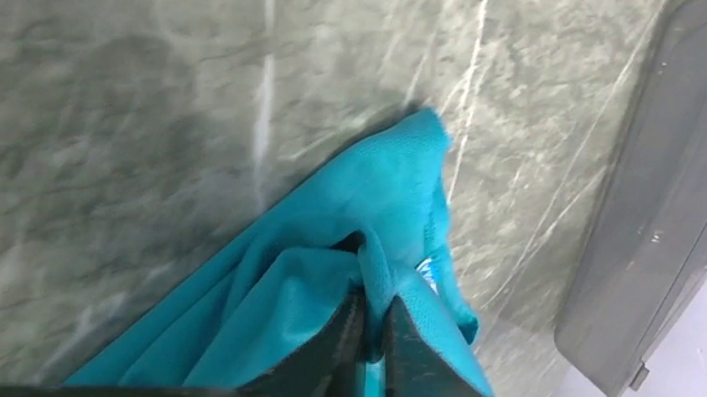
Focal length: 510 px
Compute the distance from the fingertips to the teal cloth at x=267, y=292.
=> approximately 1.2 inches
